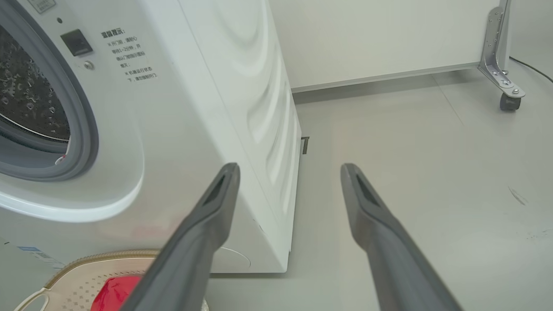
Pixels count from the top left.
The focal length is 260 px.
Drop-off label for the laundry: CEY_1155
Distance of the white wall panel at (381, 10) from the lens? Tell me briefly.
Depth: 0.721 m.
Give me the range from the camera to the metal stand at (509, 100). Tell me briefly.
Estimated at 0.654 m.
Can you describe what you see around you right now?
I see a white front-loading washing machine with its round opening on the left, and a light-coloured basket holding something red below it. My two grey gripper fingers reach into the view over a pale grey floor. In the background there is a white panel or wall and a metal leg with a black caster wheel.
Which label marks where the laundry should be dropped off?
CEY_1155
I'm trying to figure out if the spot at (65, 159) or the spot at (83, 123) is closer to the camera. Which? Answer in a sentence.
The spot at (83, 123) is nearer the lens.
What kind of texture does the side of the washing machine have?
The white side panel has raised, wavy ridges moulded into it.
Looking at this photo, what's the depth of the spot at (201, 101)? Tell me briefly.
Somewhere near 0.258 m.
